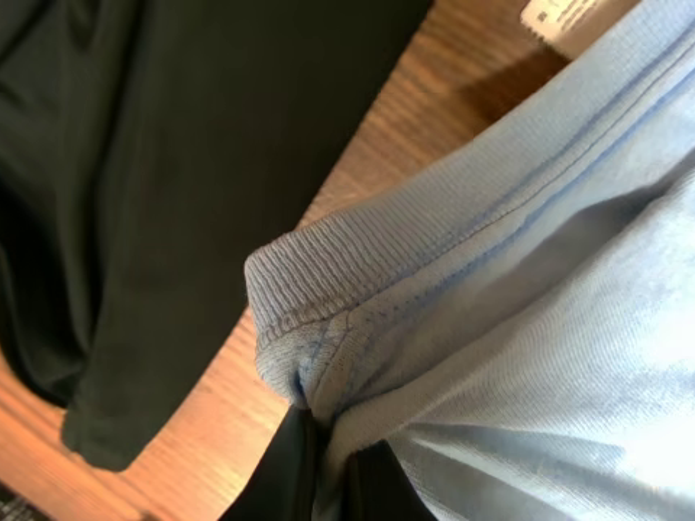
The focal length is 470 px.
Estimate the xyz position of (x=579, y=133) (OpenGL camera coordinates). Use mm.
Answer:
(63, 35, -129)

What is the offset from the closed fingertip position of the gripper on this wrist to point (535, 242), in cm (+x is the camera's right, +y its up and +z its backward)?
(5.7, 3.9, -4.1)

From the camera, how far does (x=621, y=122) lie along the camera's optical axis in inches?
5.05

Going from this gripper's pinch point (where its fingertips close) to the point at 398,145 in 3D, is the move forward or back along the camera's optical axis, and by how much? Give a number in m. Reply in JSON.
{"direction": "forward", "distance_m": 0.063}

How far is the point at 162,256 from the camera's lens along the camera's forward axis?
18.9 cm

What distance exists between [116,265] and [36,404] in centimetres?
13.6

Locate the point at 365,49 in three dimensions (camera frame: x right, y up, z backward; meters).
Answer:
(0.006, 0.065, -0.146)

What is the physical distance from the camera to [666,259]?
0.138 meters

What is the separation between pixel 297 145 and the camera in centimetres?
16.2

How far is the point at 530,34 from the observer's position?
137 mm

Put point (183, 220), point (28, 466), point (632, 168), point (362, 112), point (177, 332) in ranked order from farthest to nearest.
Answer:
point (28, 466)
point (177, 332)
point (183, 220)
point (362, 112)
point (632, 168)

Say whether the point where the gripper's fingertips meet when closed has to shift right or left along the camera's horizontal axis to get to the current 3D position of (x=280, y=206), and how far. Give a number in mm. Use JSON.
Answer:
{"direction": "left", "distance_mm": 22}

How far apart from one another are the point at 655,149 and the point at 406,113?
72 millimetres

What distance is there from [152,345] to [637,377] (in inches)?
7.34

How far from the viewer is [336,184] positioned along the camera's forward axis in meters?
0.168

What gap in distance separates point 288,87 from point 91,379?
160mm

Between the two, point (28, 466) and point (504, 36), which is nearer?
point (504, 36)

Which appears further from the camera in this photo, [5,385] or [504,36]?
[5,385]

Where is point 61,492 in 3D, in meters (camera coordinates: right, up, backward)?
(-0.181, -0.147, -0.291)

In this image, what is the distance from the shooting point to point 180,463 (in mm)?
249

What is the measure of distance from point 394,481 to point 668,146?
4.81 inches

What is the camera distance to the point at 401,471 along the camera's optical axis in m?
0.067

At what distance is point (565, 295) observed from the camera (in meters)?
0.138

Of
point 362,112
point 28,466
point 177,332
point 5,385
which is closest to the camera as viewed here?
point 362,112

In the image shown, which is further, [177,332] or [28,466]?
[28,466]

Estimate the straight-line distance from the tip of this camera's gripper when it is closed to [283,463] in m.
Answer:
0.028

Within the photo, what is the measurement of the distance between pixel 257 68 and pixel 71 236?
10.4cm
